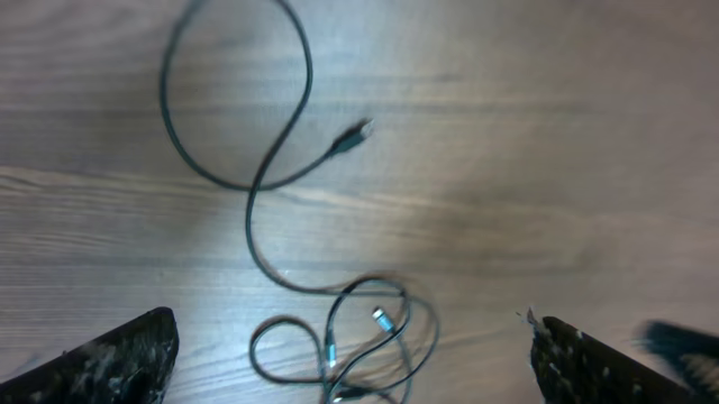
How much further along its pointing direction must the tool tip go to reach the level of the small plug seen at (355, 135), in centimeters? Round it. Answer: Around 25 centimeters forward.
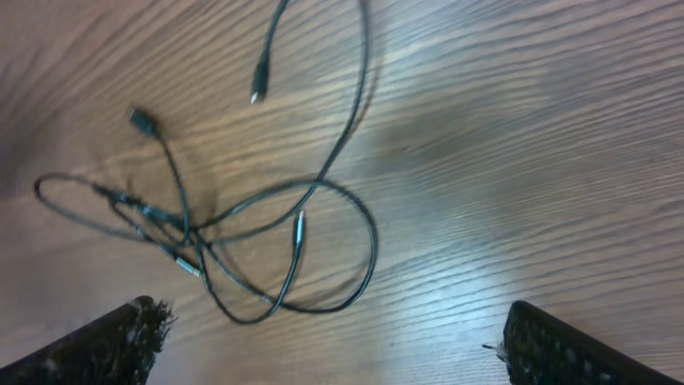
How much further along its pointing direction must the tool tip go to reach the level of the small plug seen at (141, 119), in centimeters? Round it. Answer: Around 24 centimeters forward.
